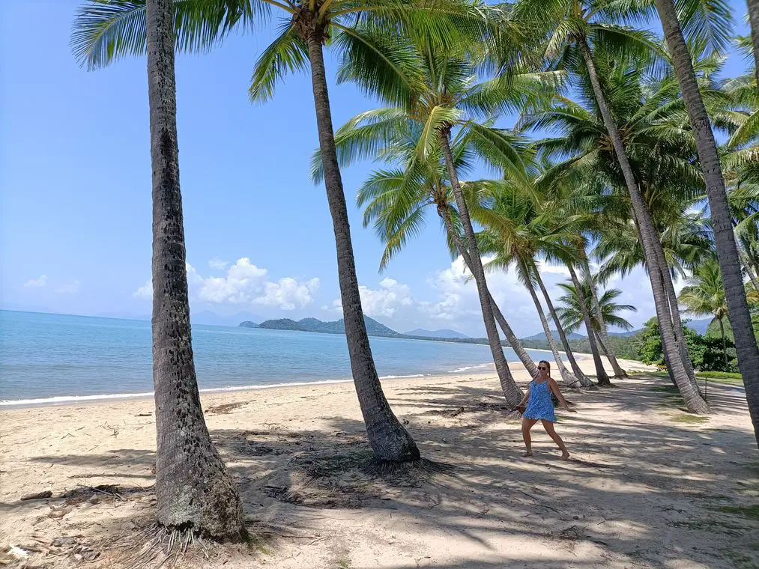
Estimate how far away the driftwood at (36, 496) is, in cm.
442.2
